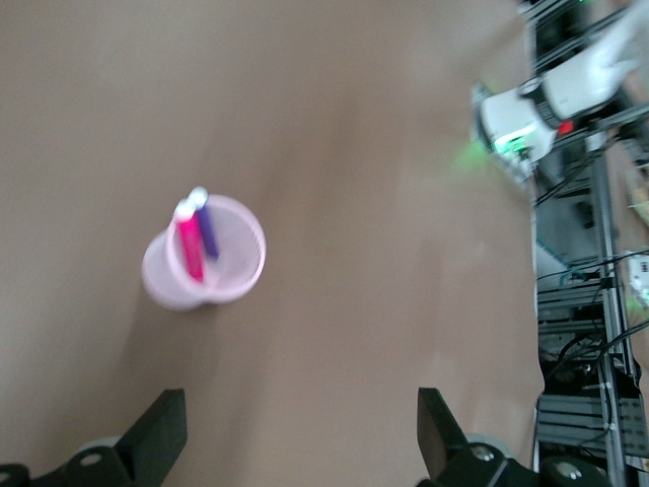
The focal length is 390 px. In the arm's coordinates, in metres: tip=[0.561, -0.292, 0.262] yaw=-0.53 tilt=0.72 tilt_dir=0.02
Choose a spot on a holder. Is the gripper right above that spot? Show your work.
Holder: pixel (162, 287)
Where the gripper would land: (149, 374)
Error right in the picture ≈ 0.000 m
Error up in the picture ≈ 0.081 m
Picture right, in the arm's axes = (cos(yaw), sin(yaw)) = (cos(-0.53), sin(-0.53)) = (0.863, -0.506)
Picture up, in the arm's axes = (-sin(yaw), cos(yaw)) = (0.506, 0.863)
Move = error right * picture right + error up * picture up = 0.000 * (0.863, -0.506) + 0.081 * (0.506, 0.863) = (0.041, 0.070) m
New position = tip + move = (0.561, -0.292) + (0.041, 0.070) = (0.602, -0.222) m
Length of the move = sqrt(0.041^2 + 0.070^2) = 0.081 m
Lined up (within 0.02 m)? 0.081 >= 0.02, so no
